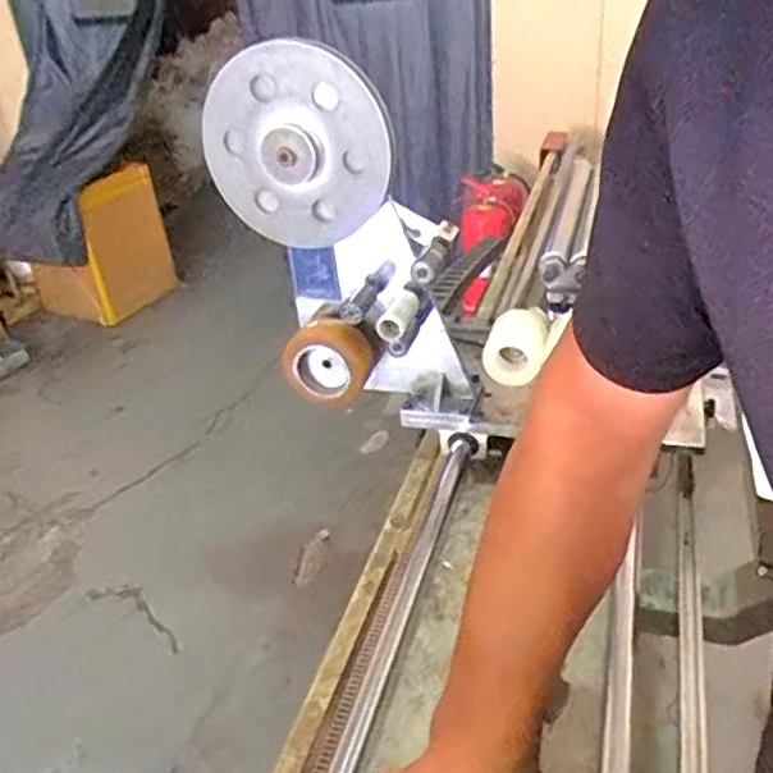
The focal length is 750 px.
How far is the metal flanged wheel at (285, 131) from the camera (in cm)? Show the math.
Edges: (297, 38), (297, 249)
Physical size ≈ 24.4 cm
Size in pixels = 249 − 38 = 211 px
Depth = focal length × physical size ÷ size in pixels = 750 × 24.4 ÷ 211 = 86.7 cm
